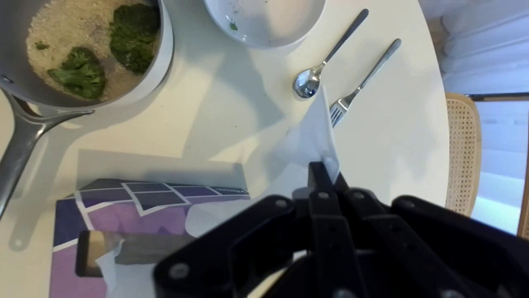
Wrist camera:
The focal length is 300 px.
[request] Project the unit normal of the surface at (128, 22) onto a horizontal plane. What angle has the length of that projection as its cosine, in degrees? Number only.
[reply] 76
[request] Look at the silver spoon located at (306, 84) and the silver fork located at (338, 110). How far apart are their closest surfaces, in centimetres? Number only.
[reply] 4.0
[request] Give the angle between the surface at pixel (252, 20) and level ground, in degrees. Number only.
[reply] 7
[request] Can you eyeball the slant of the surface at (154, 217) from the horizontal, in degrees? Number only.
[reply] 1
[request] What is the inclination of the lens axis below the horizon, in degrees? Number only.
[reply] 79
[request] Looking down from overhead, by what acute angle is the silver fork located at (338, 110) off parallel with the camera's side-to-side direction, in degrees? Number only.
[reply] 51
